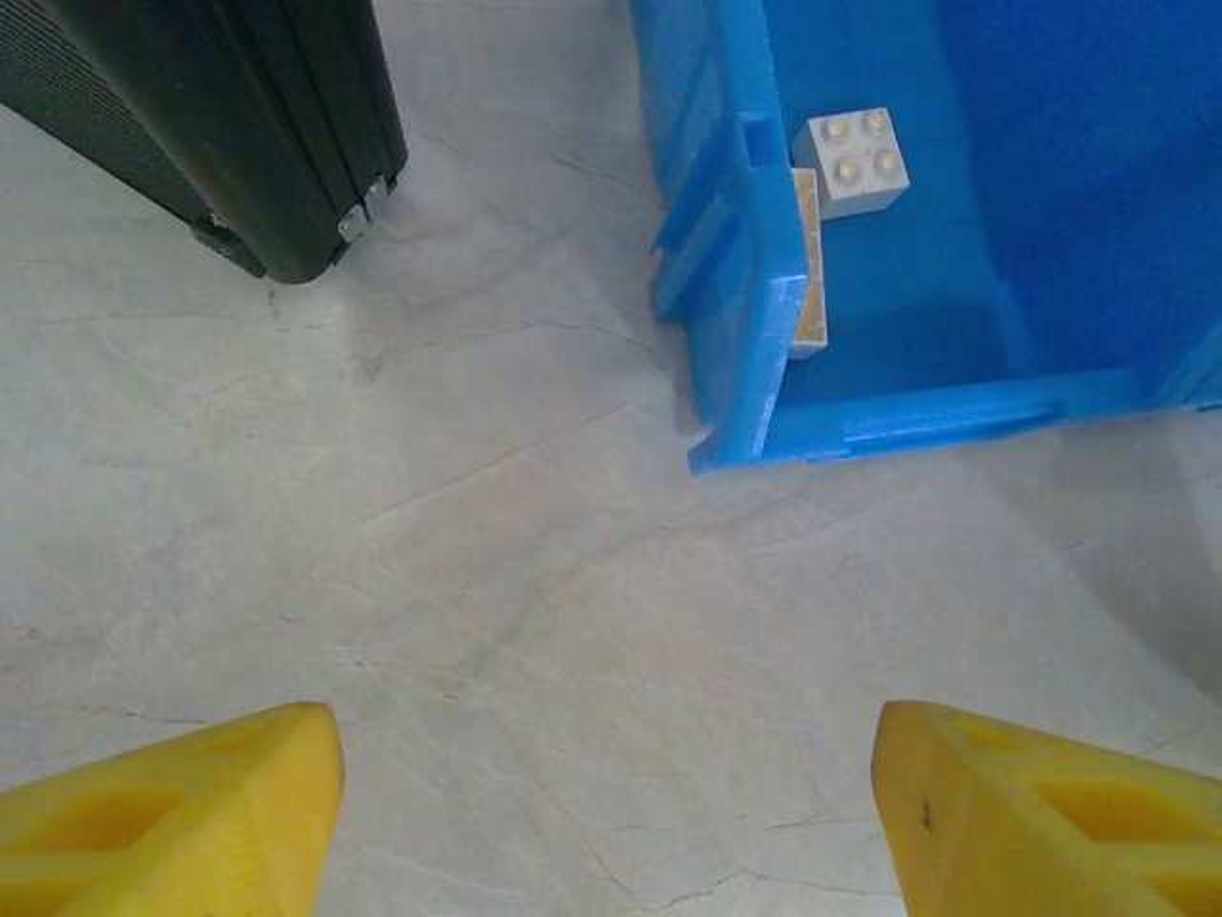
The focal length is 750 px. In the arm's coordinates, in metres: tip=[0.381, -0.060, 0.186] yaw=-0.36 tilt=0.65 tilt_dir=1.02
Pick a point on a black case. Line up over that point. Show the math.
Black case: at (243, 113)
Spot straight below the gripper: (532, 654)
Error right in the picture ≈ -0.070 m
Error up in the picture ≈ 0.121 m
Picture right, in the arm's axes = (cos(yaw), sin(yaw)) = (cos(-0.36), sin(-0.36)) = (0.936, -0.352)
Picture up, in the arm's axes = (-sin(yaw), cos(yaw)) = (0.352, 0.936)
Move = error right · picture right + error up · picture up = -0.070 · (0.936, -0.352) + 0.121 · (0.352, 0.936) = (-0.023, 0.138) m
Goal = tip + move = (0.381, -0.060) + (-0.023, 0.138) = (0.358, 0.078) m
Length of the move = √((-0.023)² + 0.138²) = 0.140 m
Already lined up (within 0.02 m)? 0.140 ≥ 0.02, so no
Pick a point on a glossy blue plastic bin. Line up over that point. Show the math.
Glossy blue plastic bin: at (1033, 291)
Spot straight below the gripper: (532, 654)
Error right in the picture ≈ 0.178 m
Error up in the picture ≈ 0.128 m
Picture right, in the arm's axes = (cos(yaw), sin(yaw)) = (cos(-0.36), sin(-0.36)) = (0.936, -0.352)
Picture up, in the arm's axes = (-sin(yaw), cos(yaw)) = (0.352, 0.936)
Move = error right · picture right + error up · picture up = 0.178 · (0.936, -0.352) + 0.128 · (0.352, 0.936) = (0.212, 0.057) m
Goal = tip + move = (0.381, -0.060) + (0.212, 0.057) = (0.593, -0.003) m
Length of the move = √(0.212² + 0.057²) = 0.220 m
Already lined up (within 0.02 m)? 0.220 ≥ 0.02, so no
